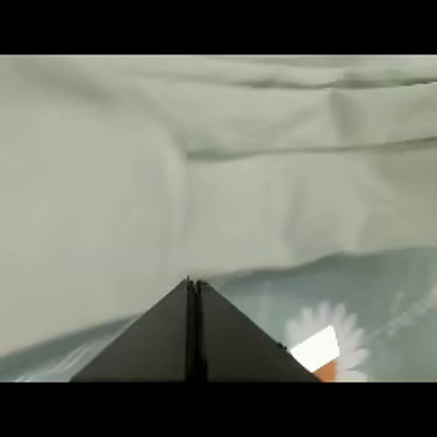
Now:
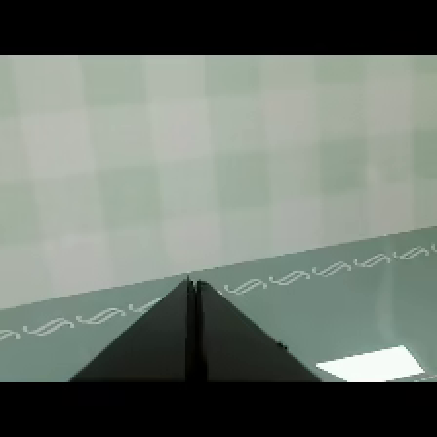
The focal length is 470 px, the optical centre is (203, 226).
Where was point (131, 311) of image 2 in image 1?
out of view
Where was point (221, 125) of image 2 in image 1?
out of view
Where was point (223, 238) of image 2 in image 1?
out of view
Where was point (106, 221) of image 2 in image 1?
out of view
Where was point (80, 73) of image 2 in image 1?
out of view
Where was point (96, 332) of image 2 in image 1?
out of view
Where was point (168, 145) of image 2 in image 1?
out of view
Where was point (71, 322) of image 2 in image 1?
out of view
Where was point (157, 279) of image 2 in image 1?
out of view
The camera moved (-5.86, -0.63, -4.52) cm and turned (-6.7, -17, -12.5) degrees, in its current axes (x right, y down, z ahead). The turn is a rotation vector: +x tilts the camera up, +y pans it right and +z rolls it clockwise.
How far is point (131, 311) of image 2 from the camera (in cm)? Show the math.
Match in image 1: out of view, so can't triangulate
Estimated depth ≈ 32.3 cm
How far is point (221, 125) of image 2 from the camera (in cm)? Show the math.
Match in image 1: out of view, so can't triangulate
Estimated depth ≈ 31.7 cm
